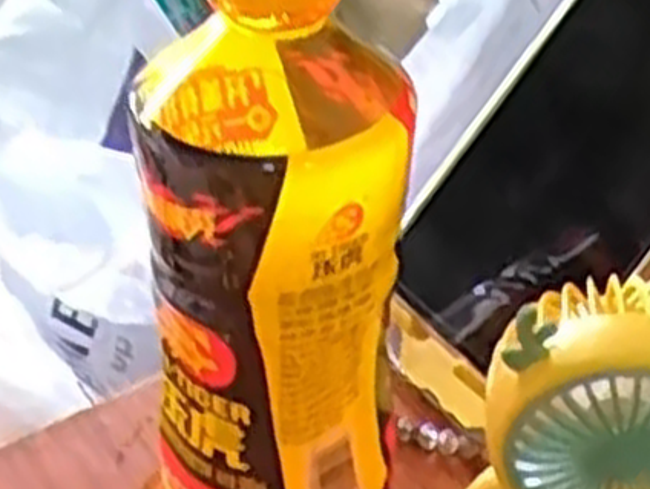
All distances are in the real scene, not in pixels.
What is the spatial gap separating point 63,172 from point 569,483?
18.02 inches

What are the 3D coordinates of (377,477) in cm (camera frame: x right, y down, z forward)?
(1.6, 6.9, 35.8)

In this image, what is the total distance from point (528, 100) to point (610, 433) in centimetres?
13.8

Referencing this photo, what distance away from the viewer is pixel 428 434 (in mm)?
401

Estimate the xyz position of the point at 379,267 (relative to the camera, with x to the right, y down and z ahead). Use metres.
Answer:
(0.014, 0.006, 0.305)

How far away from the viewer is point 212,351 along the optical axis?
31.8 centimetres

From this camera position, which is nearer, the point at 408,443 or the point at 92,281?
the point at 408,443

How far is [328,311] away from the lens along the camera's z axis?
0.991ft

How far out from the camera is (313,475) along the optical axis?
0.337m

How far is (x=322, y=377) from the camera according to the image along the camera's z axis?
12.63 inches

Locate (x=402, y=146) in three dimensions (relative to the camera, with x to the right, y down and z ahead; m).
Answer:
(0.019, -0.024, 0.288)

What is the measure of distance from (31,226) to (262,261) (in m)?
0.438

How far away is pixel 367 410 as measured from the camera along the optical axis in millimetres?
343

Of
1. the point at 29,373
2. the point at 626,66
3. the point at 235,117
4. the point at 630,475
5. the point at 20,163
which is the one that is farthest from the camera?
the point at 20,163

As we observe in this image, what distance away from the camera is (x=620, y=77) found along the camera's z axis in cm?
37.4

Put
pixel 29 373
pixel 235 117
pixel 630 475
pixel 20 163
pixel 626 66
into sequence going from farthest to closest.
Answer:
pixel 20 163, pixel 29 373, pixel 626 66, pixel 235 117, pixel 630 475

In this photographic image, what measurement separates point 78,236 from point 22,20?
0.525 ft

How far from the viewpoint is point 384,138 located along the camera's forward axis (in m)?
0.281

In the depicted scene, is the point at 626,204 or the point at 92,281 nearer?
the point at 626,204

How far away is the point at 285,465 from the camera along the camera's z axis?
0.330m

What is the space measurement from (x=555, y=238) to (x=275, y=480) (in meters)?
0.116

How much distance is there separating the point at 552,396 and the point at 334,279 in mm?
60

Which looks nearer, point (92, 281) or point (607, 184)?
point (607, 184)
